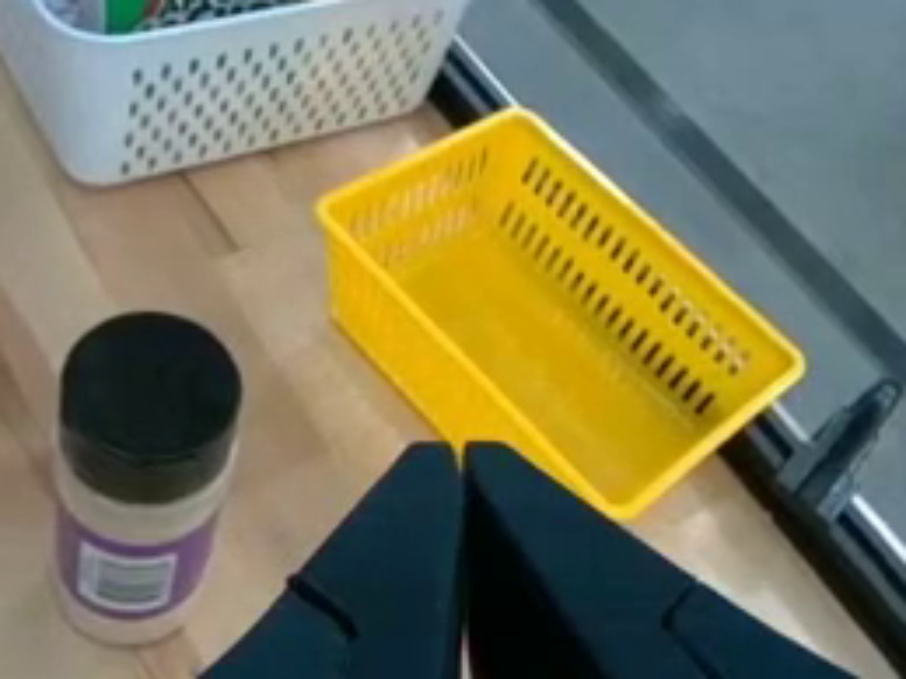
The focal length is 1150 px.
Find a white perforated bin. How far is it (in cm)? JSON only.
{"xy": [176, 99], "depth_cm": 42.5}
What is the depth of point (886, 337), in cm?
172.1
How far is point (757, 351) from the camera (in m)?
0.411
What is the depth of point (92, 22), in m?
0.408
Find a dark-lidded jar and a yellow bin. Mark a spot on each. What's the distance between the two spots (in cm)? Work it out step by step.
Dark-lidded jar: pixel (152, 379), depth ~ 28.1 cm
Yellow bin: pixel (571, 348), depth ~ 45.5 cm
Offset in the image plane ~ 13.3 cm
Depth offset = 45.5 - 28.1 = 17.4 cm
Total distance = sqrt(offset in the image plane**2 + depth offset**2) = sqrt(13.3**2 + 17.4**2) = 21.9 cm
